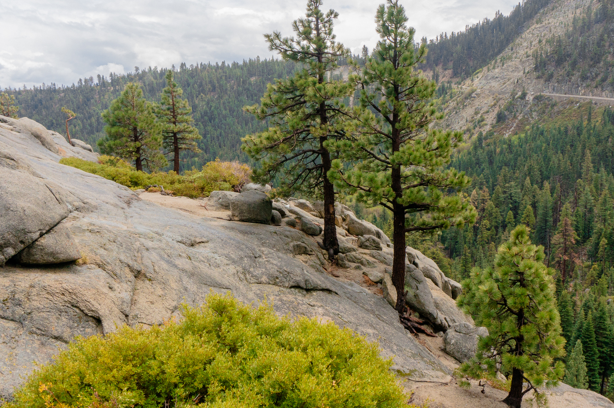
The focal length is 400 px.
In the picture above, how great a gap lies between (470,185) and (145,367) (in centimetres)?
1306

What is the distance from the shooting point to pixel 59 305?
7919 mm

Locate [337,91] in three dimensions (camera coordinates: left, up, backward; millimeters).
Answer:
(-1253, 4512, -16121)

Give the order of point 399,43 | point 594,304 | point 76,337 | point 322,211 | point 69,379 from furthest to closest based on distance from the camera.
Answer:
point 594,304, point 322,211, point 399,43, point 76,337, point 69,379

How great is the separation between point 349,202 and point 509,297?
30.8ft

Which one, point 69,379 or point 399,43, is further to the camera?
point 399,43

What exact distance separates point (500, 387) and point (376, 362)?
9947mm

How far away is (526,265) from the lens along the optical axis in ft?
37.4

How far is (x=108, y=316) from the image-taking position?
8.40 meters

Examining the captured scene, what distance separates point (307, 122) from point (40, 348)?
1233cm

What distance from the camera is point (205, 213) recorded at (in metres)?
18.8

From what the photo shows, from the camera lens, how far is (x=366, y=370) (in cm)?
632

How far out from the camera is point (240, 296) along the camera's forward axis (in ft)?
39.2

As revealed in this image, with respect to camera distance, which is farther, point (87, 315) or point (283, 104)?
point (283, 104)

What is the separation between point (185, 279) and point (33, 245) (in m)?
3.63

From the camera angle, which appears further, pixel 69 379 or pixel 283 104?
pixel 283 104

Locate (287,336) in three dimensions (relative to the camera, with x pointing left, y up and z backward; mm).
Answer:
(344, -2366, -7030)

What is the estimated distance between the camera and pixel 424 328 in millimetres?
16995

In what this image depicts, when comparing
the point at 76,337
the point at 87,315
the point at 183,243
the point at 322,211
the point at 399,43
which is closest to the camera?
the point at 76,337

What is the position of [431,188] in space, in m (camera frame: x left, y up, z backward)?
(-4.80, 0.58, -15.11)

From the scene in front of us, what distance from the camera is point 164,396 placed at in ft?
19.2

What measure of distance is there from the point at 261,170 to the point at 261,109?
2.61 m

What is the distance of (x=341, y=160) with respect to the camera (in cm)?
1615
